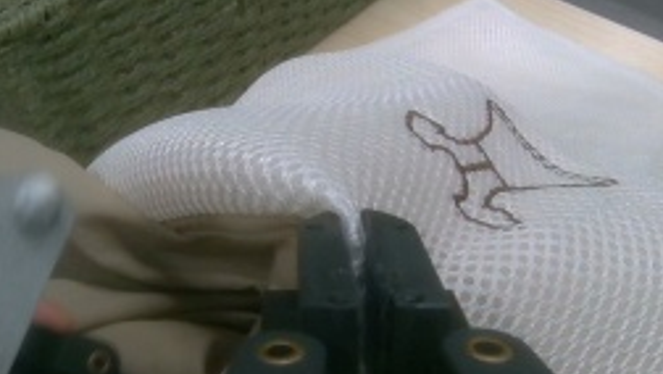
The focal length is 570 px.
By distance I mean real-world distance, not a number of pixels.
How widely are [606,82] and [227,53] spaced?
258 millimetres

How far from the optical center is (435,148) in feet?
0.570

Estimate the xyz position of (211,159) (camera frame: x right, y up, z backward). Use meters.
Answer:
(-0.025, 0.006, -0.117)

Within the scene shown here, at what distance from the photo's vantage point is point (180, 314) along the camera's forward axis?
137 millimetres

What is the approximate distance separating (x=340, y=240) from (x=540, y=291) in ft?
0.237

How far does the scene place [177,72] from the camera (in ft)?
1.044

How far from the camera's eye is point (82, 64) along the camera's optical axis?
26.1cm

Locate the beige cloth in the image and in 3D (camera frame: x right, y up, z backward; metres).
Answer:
[140, 259], at (-0.045, -0.017, -0.130)

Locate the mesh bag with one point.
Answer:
(595, 259)

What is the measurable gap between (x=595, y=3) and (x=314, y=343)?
1807mm

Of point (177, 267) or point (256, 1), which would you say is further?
point (256, 1)

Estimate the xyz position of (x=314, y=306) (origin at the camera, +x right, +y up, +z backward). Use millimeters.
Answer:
(-2, -16, -76)

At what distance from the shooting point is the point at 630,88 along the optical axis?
404 mm

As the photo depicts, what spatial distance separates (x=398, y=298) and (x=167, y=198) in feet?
0.213

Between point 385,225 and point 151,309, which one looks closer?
point 385,225

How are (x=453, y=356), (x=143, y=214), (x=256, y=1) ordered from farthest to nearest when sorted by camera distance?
(x=256, y=1) → (x=143, y=214) → (x=453, y=356)

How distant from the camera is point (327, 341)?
76mm

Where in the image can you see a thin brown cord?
[480, 167]

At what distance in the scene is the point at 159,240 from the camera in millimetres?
126

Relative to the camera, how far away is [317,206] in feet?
0.349
